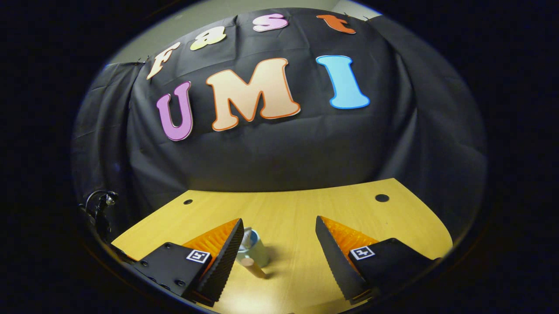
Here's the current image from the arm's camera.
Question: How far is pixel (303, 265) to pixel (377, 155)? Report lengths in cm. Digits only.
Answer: 53.3

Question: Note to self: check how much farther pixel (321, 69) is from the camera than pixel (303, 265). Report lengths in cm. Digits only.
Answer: 21.4

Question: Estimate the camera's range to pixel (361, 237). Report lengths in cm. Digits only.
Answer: 8.5

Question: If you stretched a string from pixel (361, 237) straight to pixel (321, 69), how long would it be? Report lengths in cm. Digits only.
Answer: 60.7

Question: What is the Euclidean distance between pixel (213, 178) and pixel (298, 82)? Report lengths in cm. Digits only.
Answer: 60.8

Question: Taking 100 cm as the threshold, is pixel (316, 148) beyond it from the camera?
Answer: no

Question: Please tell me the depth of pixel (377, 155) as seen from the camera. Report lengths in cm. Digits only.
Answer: 48.9

